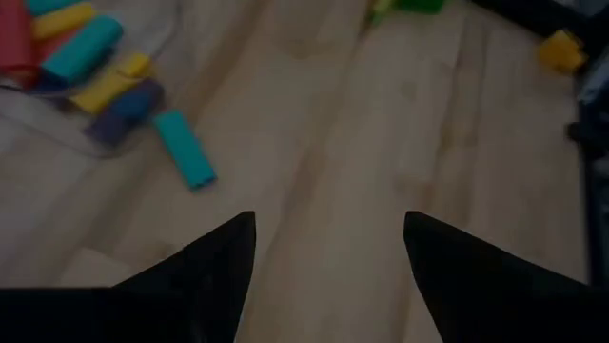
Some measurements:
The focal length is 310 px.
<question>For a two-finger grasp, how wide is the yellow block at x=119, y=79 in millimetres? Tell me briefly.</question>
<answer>Maybe 24 mm.</answer>
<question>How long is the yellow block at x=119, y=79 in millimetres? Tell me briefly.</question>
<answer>My estimate is 76 mm.</answer>
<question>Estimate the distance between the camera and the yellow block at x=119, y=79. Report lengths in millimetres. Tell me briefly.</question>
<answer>It's 277 mm away.</answer>
